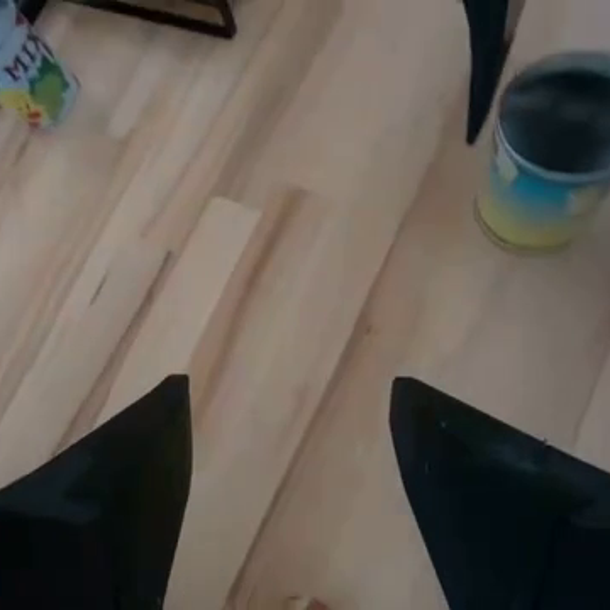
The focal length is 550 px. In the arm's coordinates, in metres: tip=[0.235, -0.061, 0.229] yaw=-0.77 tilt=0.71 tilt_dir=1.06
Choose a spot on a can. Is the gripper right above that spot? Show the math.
Can: pixel (578, 107)
Going straight down, the gripper lands at: (354, 467)
Offset right in the picture ~ 0.120 m
Offset up in the picture ~ 0.157 m
Picture right, in the arm's axes = (cos(yaw), sin(yaw)) = (cos(-0.77), sin(-0.77)) = (0.718, -0.696)
Picture up, in the arm's axes = (-sin(yaw), cos(yaw)) = (0.696, 0.718)
Move = offset right * picture right + offset up * picture up = 0.120 * (0.718, -0.696) + 0.157 * (0.696, 0.718) = (0.195, 0.029) m
New position = tip + move = (0.235, -0.061) + (0.195, 0.029) = (0.430, -0.032) m
Distance to move = sqrt(0.195**2 + 0.029**2) = 0.197 m
Lined up (within 0.02 m)? 0.197 >= 0.02, so no
